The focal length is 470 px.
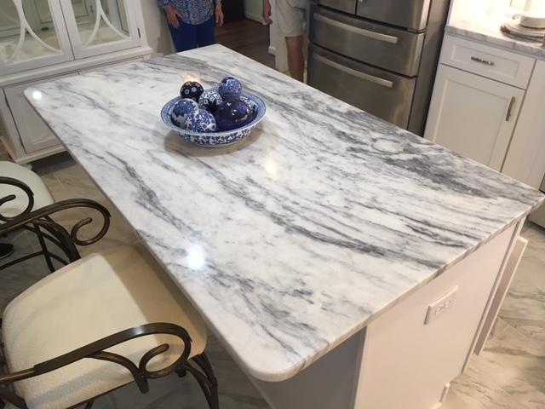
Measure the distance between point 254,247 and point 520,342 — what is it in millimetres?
1339

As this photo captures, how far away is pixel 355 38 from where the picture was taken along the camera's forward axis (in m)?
2.63

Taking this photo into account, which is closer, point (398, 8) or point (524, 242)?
point (524, 242)

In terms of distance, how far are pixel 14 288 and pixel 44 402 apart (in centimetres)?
117

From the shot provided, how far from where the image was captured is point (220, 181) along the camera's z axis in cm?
120

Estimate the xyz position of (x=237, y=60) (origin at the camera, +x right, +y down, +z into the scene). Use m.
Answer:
(-0.15, -0.60, 1.95)

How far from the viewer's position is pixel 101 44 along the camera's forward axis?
8.85 ft

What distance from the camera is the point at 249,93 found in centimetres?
161

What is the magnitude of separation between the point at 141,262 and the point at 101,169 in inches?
11.5

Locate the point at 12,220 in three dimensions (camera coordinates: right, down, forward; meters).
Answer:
(-0.74, 0.04, 1.34)

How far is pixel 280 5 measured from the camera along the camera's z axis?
3.33 metres

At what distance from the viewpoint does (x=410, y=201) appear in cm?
112

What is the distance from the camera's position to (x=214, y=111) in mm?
1358

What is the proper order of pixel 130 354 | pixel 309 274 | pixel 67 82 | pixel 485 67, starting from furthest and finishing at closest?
pixel 485 67 > pixel 67 82 > pixel 130 354 > pixel 309 274

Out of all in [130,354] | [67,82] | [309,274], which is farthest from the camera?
[67,82]

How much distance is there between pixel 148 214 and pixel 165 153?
0.92ft

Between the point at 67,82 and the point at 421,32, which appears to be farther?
the point at 421,32

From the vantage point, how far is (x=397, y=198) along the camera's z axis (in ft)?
3.71

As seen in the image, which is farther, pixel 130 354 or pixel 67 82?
pixel 67 82

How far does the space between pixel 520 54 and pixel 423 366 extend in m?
1.54

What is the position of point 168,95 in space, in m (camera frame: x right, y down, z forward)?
(-0.37, -0.38, 1.66)

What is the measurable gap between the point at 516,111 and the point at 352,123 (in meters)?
1.16

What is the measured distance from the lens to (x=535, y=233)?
7.63ft
